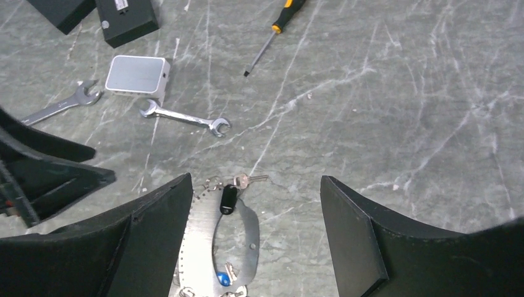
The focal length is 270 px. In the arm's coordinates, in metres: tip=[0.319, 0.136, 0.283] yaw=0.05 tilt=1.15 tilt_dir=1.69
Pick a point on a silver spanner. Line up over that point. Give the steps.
Silver spanner: pixel (155, 111)
Spot straight below the gripper: (290, 207)
Gap right in the image ≈ -0.235 m
Gap up in the image ≈ 0.166 m
Image right, in the arm's axes = (cos(yaw), sin(yaw)) = (cos(0.05), sin(0.05)) = (0.999, 0.050)
Image up, in the arm's axes = (-sin(yaw), cos(yaw)) = (-0.050, 0.999)
Move = gap right × image right + gap up × image up = -0.235 × (0.999, 0.050) + 0.166 × (-0.050, 0.999) = (-0.243, 0.154) m
New position = tip + move = (0.319, 0.136) + (-0.243, 0.154) = (0.076, 0.290) m
Distance to move = √((-0.243)² + 0.154²) = 0.288 m
Already lined up (within 0.02 m)? 0.288 ≥ 0.02, so no
